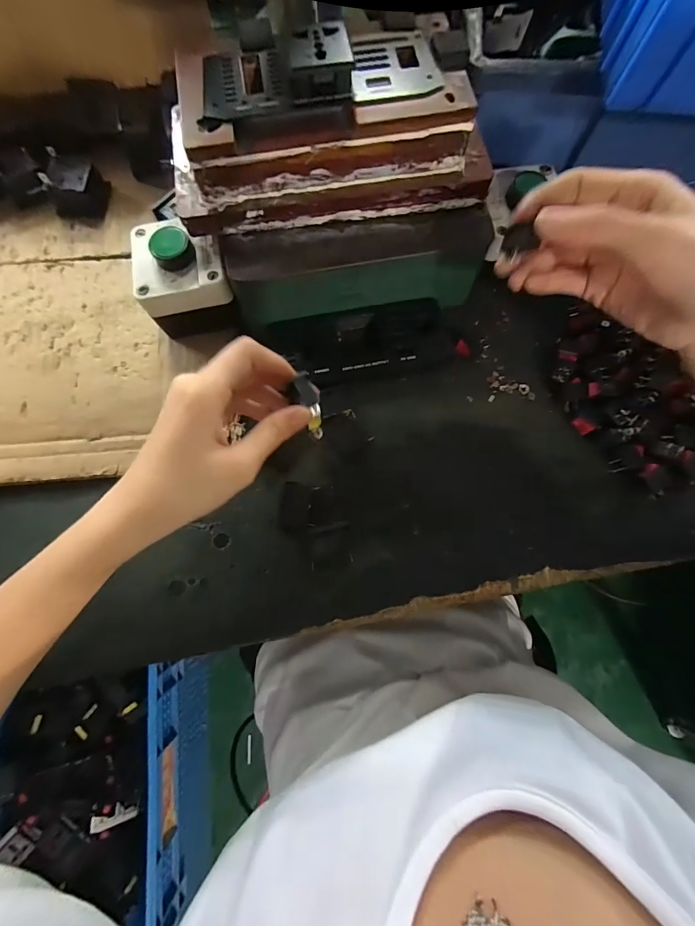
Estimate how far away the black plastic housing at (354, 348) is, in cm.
30.5
